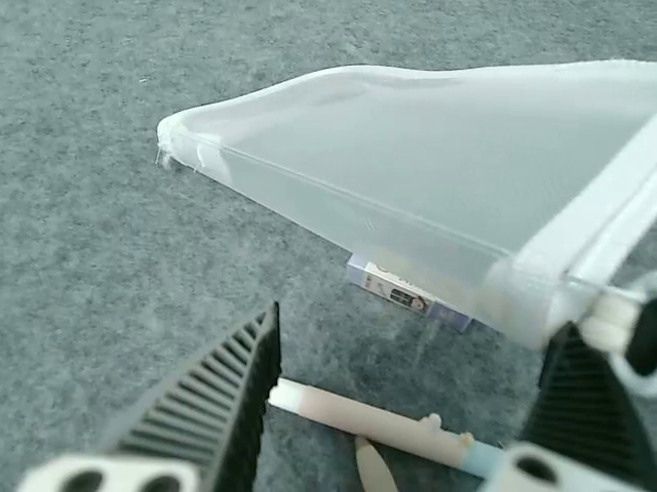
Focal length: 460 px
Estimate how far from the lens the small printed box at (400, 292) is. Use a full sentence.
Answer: Judging by eye, the small printed box at (400, 292) is 0.192 m from the camera.
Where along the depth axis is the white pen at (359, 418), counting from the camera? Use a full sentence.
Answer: Looking through the camera, the white pen at (359, 418) is about 0.169 m away.
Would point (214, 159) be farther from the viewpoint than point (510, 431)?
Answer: Yes.
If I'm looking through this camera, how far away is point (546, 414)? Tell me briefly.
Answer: The depth at point (546, 414) is 0.091 m.
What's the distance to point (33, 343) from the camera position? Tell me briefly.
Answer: From the lens, point (33, 343) is about 0.190 m away.
